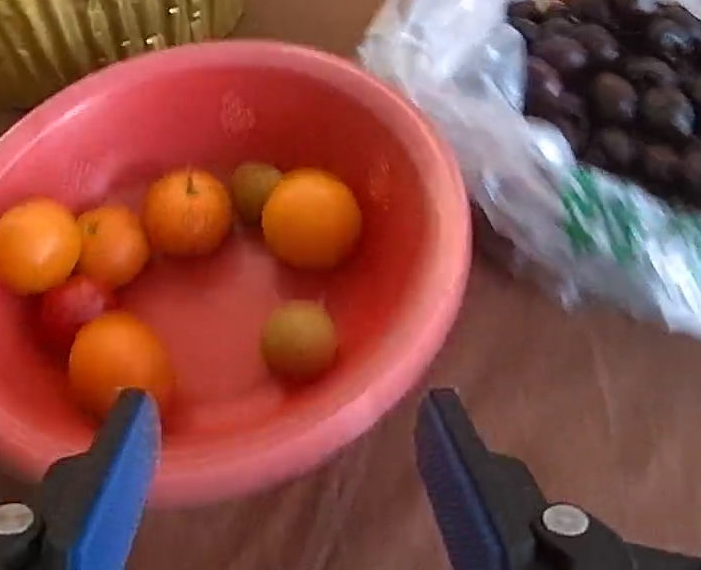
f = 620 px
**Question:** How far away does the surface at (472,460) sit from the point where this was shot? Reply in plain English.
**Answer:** About 94 mm from the camera.

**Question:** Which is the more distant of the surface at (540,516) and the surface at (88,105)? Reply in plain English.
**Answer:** The surface at (88,105), I'd say.

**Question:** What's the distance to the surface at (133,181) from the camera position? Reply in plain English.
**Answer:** Somewhere near 267 mm.

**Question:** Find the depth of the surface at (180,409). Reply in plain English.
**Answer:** About 217 mm from the camera.

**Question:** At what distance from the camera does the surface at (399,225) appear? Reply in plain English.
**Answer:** Roughly 218 mm from the viewpoint.

